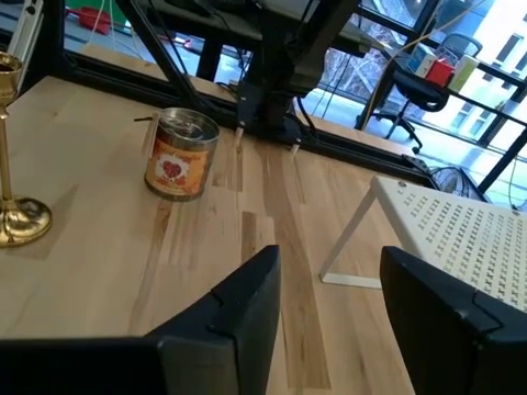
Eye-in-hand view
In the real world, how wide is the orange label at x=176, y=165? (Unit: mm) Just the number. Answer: 63
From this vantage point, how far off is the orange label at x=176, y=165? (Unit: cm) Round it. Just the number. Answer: 41
